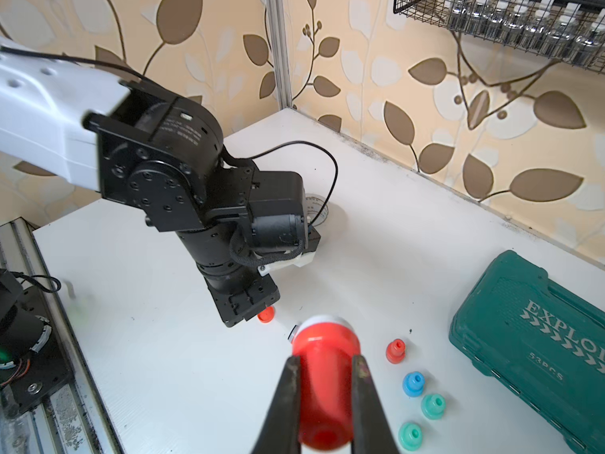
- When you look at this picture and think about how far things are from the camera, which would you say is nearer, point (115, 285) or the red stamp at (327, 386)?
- The red stamp at (327, 386), it seems.
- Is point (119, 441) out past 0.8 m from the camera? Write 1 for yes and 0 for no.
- 0
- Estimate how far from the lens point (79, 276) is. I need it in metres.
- That's 0.537 m.
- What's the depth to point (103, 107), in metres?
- 0.187 m from the camera.
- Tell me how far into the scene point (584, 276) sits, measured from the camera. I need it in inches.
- About 17.7 in from the camera.
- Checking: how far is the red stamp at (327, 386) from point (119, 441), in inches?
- My estimate is 17.0 in.
